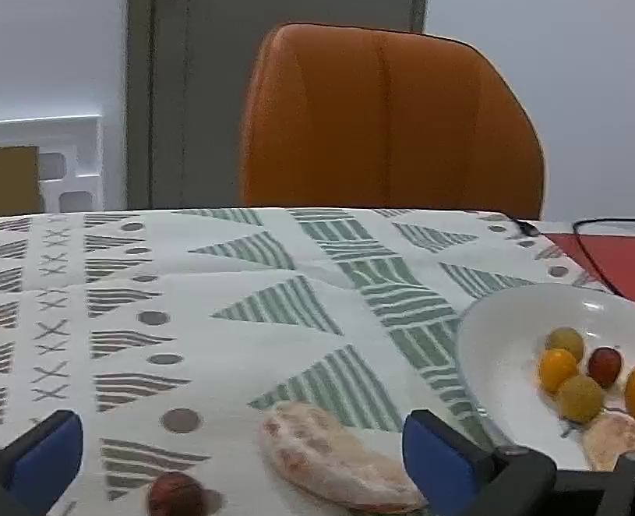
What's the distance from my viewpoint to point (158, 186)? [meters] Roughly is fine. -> Looks like 1.69 meters.
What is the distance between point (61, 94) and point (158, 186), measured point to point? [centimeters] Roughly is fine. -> That's roughly 41 centimeters.
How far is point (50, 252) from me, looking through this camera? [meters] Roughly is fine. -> Maybe 0.40 meters.
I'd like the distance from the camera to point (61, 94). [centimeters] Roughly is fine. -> Approximately 148 centimeters.
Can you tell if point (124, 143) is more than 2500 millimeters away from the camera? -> no
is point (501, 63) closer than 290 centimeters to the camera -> yes
